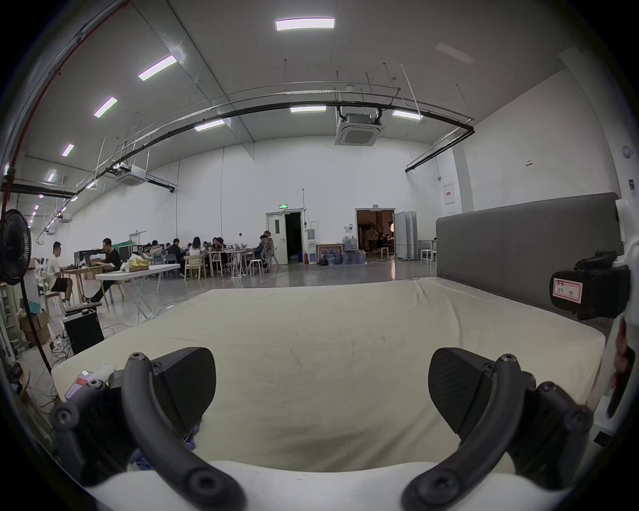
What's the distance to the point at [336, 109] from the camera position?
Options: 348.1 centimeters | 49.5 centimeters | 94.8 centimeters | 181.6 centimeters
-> 348.1 centimeters
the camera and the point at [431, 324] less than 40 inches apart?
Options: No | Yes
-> Yes
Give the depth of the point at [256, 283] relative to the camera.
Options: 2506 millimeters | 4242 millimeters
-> 4242 millimeters
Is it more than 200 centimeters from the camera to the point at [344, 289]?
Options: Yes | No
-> No
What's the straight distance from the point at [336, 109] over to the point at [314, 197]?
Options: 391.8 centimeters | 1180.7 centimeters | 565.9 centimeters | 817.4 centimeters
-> 391.8 centimeters
